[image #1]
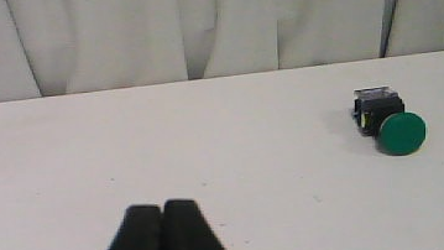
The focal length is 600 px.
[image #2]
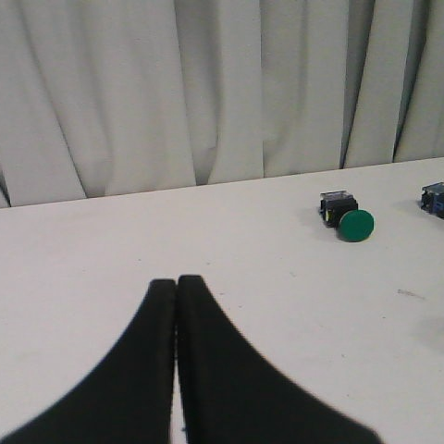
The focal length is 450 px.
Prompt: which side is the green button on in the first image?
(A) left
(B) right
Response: B

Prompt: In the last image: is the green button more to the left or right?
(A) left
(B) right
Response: B

